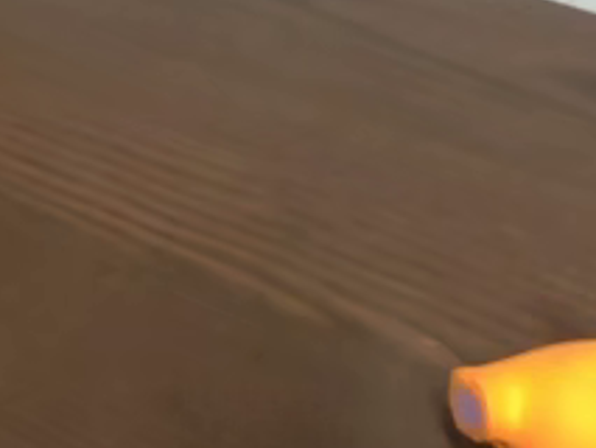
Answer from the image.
What's the as-the-crow-flies distance from the surface at (270, 365) to the surface at (572, 200) (centimetres)? -> Straight line: 18.2 cm.
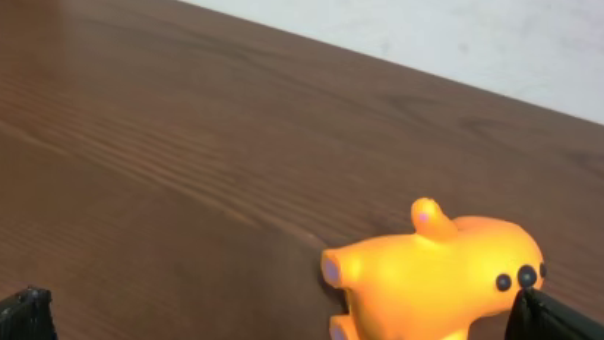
What's the as-the-crow-flies distance from the surface at (557, 50) to the surface at (136, 166) (centimetres)? -> Straight line: 47.9 cm.
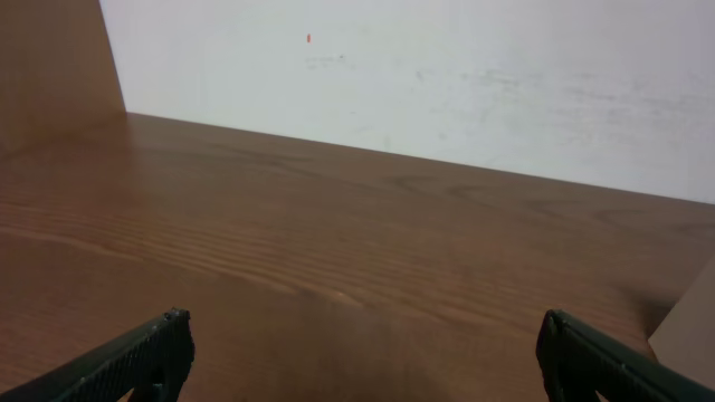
What's the as-the-crow-flies distance from the surface at (453, 223) to the surface at (582, 146) (centimetres)? -> Straight line: 27.9 cm.
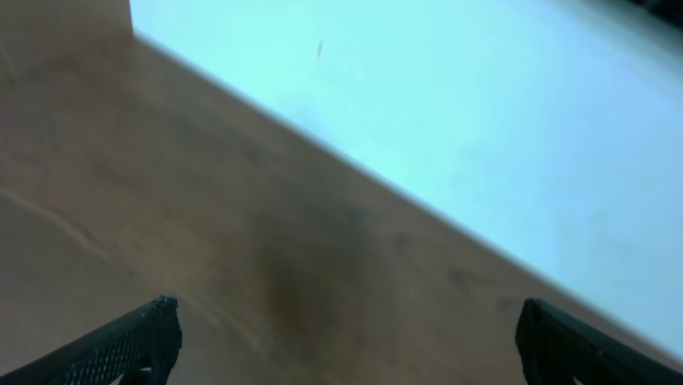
What's the as-the-crow-flies distance from the surface at (334, 13) to the surface at (318, 159) (centimetres)? -> Straight line: 24.3 cm.
